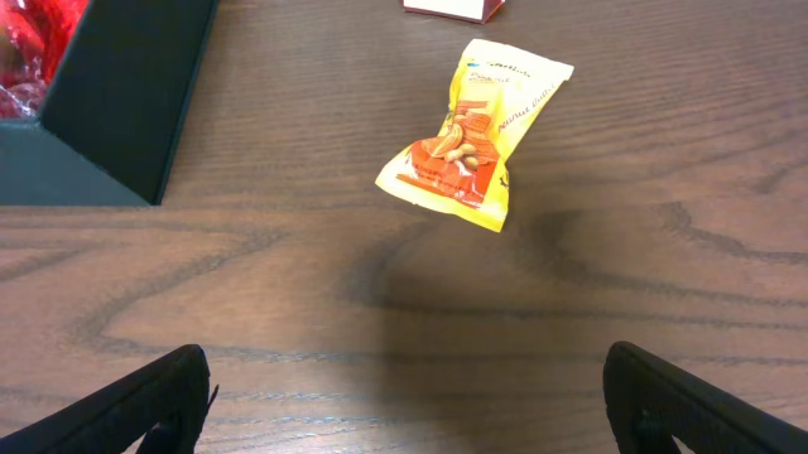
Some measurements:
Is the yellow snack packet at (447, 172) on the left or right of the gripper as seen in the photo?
Right
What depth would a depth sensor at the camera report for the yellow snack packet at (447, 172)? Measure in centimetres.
19.6 cm
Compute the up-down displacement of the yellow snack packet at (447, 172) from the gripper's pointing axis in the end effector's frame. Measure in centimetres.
1.3 cm up
